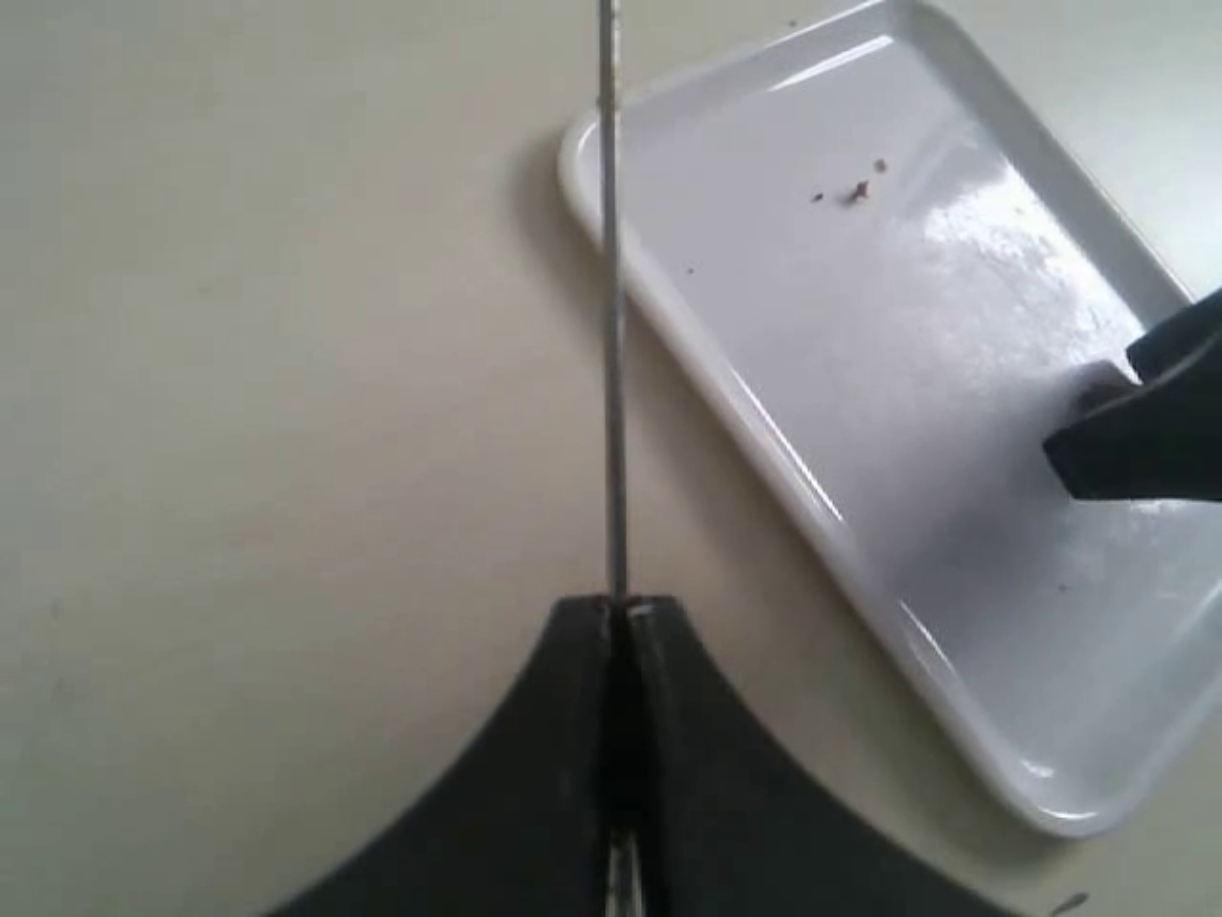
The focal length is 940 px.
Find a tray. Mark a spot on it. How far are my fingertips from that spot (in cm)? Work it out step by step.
Where the fingertips would meet: pixel (621, 666), depth ≈ 12.0 cm
Tray: pixel (888, 344), depth ≈ 31.0 cm
Ahead = object depth − fingertip depth = 31.0 − 12.0 = 19.0 cm
Right of the fingertips ≈ 9.1 cm
Down from the fingertips ≈ -5.5 cm
Distance = √(ahead² + right² + down²) = √(19.0² + 9.1² + (-5.5)²) = 21.8 cm
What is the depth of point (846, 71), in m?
0.352
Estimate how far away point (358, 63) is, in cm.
29.3
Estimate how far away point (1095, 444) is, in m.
0.281
